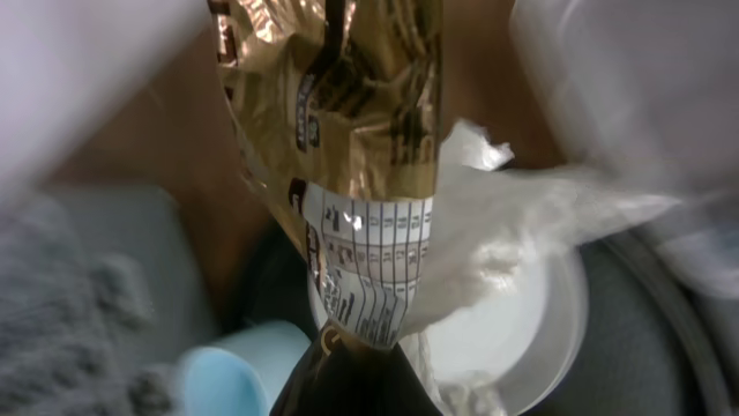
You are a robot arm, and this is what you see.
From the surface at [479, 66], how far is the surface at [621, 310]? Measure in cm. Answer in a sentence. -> Taking depth into account, the surface at [479, 66] and the surface at [621, 310] are 17.3 centimeters apart.
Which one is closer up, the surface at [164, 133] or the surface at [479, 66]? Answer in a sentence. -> Of the surface at [479, 66] and the surface at [164, 133], the one nearer the lens is the surface at [479, 66].
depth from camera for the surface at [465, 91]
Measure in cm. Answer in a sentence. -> The surface at [465, 91] has a depth from the camera of 24.5 centimeters.
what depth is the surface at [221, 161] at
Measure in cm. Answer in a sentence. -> The surface at [221, 161] has a depth from the camera of 32.2 centimeters.
